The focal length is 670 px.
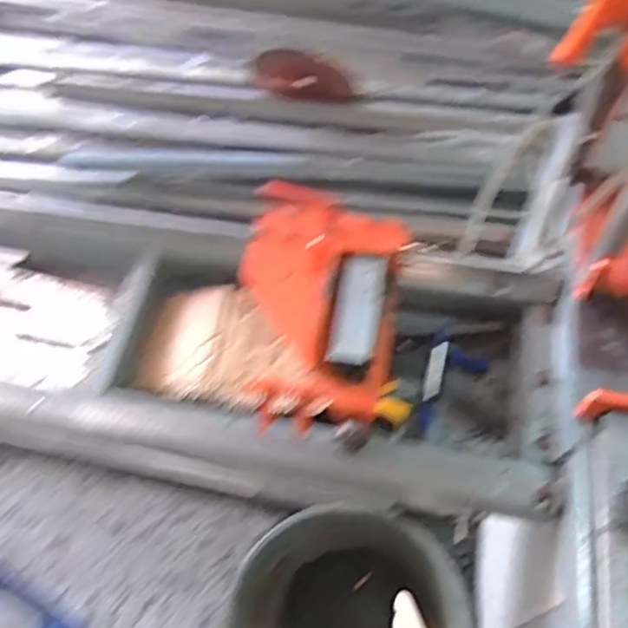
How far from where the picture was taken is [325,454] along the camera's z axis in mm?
761

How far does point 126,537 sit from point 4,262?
2.948 feet

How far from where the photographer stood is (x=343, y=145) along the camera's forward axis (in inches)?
66.88

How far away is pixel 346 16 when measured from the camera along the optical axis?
6.430ft

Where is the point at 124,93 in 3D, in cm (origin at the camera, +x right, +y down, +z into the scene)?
(-53.4, -62.2, 189.7)

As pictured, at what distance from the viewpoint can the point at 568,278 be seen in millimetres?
781

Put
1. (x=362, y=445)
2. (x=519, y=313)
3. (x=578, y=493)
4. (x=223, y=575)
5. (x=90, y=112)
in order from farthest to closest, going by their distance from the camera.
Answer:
1. (x=90, y=112)
2. (x=223, y=575)
3. (x=519, y=313)
4. (x=362, y=445)
5. (x=578, y=493)

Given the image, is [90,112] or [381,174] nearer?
[381,174]

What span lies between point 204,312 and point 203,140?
3.403 feet

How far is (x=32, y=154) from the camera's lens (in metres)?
1.837

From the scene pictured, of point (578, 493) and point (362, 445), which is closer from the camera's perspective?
point (578, 493)

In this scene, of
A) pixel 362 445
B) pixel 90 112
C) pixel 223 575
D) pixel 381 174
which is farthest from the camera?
pixel 90 112

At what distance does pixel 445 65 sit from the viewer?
1888mm

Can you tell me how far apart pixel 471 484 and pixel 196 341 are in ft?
1.211

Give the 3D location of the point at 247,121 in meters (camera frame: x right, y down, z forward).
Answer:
(-0.174, -0.505, 1.768)

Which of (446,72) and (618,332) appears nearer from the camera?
(618,332)

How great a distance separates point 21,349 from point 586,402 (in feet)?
4.588

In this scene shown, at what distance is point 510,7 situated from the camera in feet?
6.527

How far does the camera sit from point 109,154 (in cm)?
174.7

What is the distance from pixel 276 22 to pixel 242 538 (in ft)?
4.938

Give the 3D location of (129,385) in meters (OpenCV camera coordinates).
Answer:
(-0.222, 0.086, 0.809)

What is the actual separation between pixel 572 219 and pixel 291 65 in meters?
1.127

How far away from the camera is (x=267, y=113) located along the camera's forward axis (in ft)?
5.773
